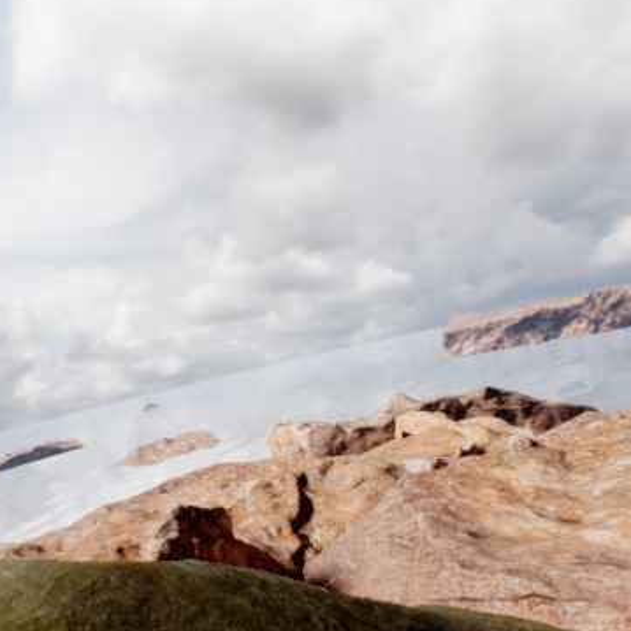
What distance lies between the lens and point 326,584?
37263 mm

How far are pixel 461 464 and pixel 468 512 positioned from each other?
12697 mm

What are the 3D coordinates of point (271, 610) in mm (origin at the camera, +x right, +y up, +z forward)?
(-1121, -7828, 13524)

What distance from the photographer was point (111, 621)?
1101 cm

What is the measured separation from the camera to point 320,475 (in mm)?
61344

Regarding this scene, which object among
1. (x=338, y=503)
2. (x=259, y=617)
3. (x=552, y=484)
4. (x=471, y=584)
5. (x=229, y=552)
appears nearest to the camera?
(x=259, y=617)

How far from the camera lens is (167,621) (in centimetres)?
1154

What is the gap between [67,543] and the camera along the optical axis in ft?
159

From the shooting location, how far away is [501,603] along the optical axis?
88.8 feet

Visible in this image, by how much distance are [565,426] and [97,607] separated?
230ft

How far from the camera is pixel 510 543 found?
33.2 metres

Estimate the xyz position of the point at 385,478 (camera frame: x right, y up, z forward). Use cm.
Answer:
(640, -1593, 5189)

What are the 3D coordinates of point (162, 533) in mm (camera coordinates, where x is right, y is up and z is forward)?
(-7939, -11594, 26953)

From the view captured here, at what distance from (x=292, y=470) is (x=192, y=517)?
108ft

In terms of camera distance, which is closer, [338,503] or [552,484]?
[552,484]

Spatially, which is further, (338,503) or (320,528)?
(338,503)

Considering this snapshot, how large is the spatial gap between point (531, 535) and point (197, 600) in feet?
95.1

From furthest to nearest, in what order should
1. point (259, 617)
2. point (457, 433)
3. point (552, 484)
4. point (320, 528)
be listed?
point (457, 433) > point (320, 528) > point (552, 484) > point (259, 617)

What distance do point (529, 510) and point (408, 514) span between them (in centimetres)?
826

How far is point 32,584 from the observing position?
1193 centimetres

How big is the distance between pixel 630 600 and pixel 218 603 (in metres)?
19.9

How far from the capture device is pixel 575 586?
1043 inches
